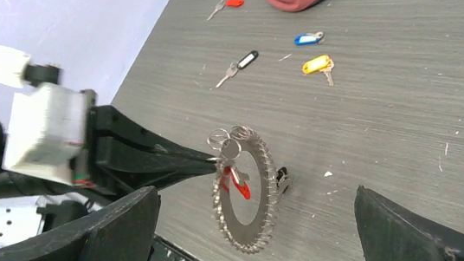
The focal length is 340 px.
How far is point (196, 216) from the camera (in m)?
0.564
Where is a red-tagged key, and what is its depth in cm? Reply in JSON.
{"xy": [233, 3], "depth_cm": 73.3}
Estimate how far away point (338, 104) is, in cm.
51.9
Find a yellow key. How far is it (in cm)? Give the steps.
Location: (319, 63)
Opposite edges: (302, 70), (330, 59)
Size in the image = sqrt((330 - 302)**2 + (70 - 59)**2) = 30 px
Actual size ~ 5.0 cm
Distance from the camera = focal length * actual size / size in the image = 340 * 5.0 / 30 = 56.7 cm
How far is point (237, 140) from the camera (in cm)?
35.5
